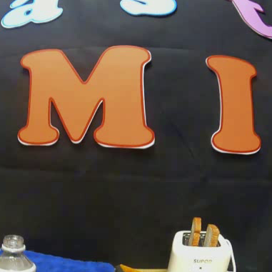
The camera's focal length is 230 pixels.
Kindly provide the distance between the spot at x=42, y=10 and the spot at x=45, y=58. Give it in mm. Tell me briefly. Just about 286 millimetres.
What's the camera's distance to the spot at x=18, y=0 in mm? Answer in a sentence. It's about 711 millimetres away.
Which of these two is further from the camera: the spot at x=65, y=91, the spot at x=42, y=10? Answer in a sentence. I'd go with the spot at x=42, y=10.
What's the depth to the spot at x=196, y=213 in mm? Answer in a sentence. Its depth is about 543 millimetres.
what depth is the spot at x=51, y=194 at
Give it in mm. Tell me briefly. 537 millimetres.
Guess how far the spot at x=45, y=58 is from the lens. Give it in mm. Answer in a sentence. I'd say 607 millimetres.
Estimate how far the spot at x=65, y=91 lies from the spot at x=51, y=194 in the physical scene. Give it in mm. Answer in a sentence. My estimate is 314 millimetres.
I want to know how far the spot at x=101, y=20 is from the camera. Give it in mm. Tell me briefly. Close to 656 millimetres.
